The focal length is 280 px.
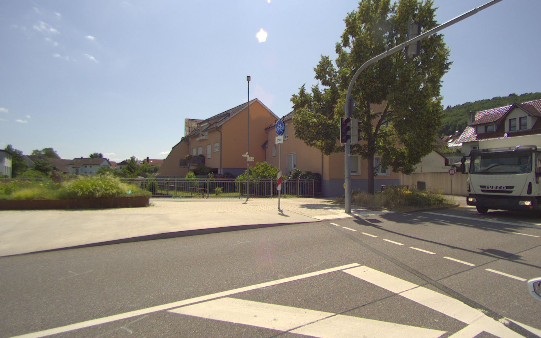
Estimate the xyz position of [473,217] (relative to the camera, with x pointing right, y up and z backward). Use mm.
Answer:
(6845, -1508, -9462)

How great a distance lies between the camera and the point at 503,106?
4156 centimetres

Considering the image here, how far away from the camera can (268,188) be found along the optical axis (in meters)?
21.2

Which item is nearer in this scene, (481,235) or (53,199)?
(481,235)

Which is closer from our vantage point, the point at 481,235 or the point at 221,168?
the point at 481,235

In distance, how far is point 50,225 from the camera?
22.9 feet

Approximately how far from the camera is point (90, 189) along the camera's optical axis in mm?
9693

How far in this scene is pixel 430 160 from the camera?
111 ft

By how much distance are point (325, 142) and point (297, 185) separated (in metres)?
6.26

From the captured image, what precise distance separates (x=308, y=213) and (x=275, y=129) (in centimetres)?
381

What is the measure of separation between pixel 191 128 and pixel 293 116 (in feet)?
96.1

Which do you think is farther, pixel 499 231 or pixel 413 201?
pixel 413 201

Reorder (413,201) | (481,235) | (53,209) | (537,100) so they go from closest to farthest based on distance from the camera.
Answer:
(481,235) → (53,209) → (413,201) → (537,100)

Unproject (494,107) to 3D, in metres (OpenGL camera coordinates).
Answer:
(34.12, 9.35, -42.61)

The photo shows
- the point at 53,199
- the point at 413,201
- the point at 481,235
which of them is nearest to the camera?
the point at 481,235

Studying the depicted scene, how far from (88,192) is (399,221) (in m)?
10.4

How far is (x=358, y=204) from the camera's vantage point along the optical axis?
39.6 ft

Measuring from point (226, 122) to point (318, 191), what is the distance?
1464 cm

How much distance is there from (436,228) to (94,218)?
9436mm

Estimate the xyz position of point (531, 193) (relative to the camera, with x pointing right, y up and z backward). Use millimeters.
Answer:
(9335, -784, -9989)

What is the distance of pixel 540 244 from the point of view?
5943 mm

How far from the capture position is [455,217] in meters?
9.46

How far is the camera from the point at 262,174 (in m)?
21.0
